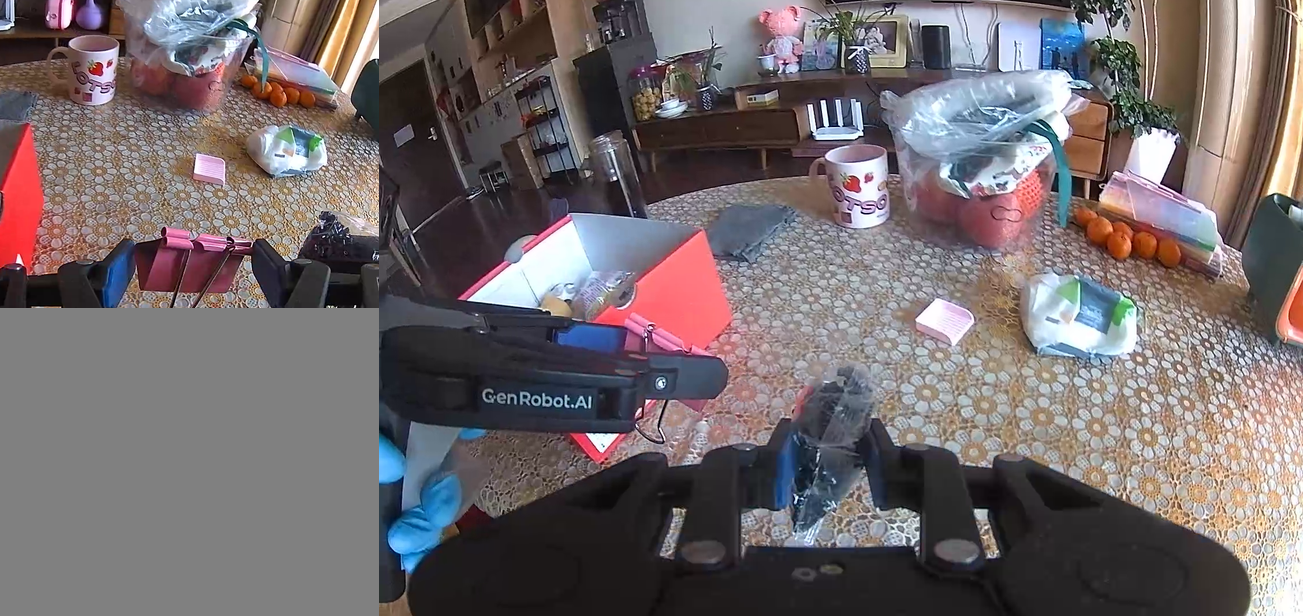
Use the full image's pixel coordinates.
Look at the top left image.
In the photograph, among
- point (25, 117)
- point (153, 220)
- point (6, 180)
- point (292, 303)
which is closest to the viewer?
point (292, 303)

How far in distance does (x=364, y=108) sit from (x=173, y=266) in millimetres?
639

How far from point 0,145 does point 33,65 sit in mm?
369

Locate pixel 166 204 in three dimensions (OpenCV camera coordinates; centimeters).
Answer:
(-2.6, 5.7, 36.9)

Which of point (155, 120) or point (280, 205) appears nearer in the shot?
point (280, 205)

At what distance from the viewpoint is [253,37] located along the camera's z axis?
20.05 inches

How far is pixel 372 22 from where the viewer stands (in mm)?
1478

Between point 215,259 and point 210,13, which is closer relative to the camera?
point 215,259

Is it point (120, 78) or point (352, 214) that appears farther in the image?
point (120, 78)

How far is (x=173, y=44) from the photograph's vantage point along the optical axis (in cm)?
47.1

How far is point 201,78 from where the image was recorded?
1.658 ft

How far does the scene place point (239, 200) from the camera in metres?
0.397

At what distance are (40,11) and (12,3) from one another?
21.3cm

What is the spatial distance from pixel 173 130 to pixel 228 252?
361 mm

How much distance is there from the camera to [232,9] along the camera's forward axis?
0.495 m

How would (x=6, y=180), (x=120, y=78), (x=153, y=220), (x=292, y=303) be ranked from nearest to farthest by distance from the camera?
(x=292, y=303) < (x=6, y=180) < (x=153, y=220) < (x=120, y=78)

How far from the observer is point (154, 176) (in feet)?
1.314

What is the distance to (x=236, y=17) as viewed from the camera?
50.1 cm

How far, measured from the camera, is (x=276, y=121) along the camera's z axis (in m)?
0.570

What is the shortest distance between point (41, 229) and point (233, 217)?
21.4 cm

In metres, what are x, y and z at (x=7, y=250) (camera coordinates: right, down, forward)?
(-0.134, 0.070, 0.205)

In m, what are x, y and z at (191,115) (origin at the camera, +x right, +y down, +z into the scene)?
(0.003, -0.063, 0.528)

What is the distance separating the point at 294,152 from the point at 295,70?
299 mm
